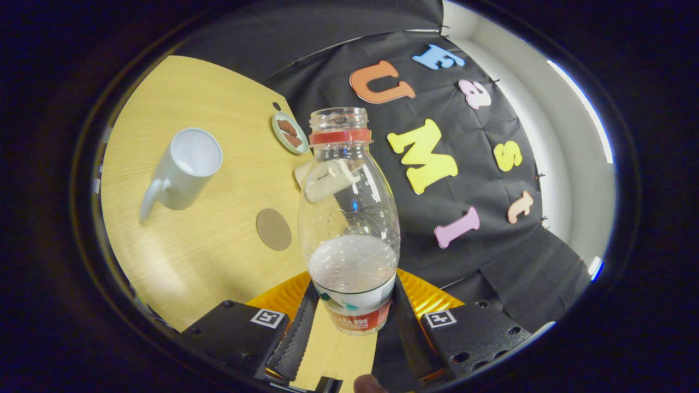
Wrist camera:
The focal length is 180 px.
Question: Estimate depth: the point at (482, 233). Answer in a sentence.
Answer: In this image, the depth of the point at (482, 233) is roughly 88.8 centimetres.

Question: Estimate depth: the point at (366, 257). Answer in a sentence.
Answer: In this image, the depth of the point at (366, 257) is roughly 9.3 centimetres.

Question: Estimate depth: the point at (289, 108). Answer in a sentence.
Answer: In this image, the depth of the point at (289, 108) is roughly 83.3 centimetres.

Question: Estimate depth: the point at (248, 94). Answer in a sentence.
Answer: In this image, the depth of the point at (248, 94) is roughly 51.2 centimetres.

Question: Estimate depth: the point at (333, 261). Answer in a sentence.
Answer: In this image, the depth of the point at (333, 261) is roughly 9.4 centimetres.

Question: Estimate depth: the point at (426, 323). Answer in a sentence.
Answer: In this image, the depth of the point at (426, 323) is roughly 6.2 centimetres.

